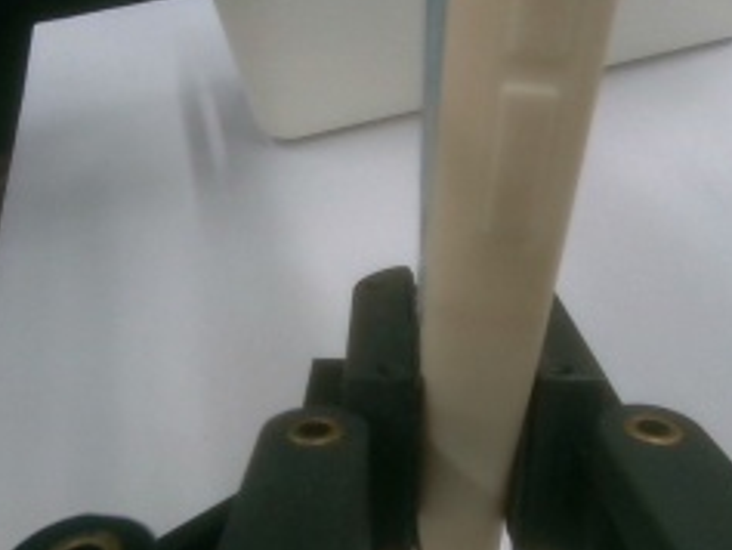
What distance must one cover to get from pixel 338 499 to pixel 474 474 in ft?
0.083

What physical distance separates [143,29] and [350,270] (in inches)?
11.19

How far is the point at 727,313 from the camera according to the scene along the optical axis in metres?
0.221

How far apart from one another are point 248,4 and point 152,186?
0.096m

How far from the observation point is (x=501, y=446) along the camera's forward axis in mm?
78

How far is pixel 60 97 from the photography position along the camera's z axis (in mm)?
394

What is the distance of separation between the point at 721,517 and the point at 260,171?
27.9cm

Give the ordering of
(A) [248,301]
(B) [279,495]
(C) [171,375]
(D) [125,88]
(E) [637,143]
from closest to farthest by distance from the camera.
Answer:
(B) [279,495], (C) [171,375], (A) [248,301], (E) [637,143], (D) [125,88]

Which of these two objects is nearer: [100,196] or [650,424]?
[650,424]

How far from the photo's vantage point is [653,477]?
0.062 meters

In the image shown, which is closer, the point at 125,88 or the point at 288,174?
the point at 288,174

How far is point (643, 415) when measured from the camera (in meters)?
0.073

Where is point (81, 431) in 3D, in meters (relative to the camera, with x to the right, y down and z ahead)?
(-0.093, 0.051, 0.223)

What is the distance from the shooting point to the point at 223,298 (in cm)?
25.9

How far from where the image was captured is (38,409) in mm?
232

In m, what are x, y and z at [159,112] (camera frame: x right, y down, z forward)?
(-0.111, -0.087, 0.366)

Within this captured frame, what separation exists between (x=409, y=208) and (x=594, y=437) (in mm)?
216

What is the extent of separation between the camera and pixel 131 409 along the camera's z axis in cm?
22.7

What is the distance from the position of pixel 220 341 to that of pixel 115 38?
290 mm

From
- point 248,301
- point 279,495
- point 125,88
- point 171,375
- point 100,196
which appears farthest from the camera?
point 125,88

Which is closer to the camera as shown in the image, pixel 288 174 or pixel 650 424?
pixel 650 424

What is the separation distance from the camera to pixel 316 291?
0.834 feet

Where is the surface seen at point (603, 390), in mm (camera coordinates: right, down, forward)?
(27, 13, 75)
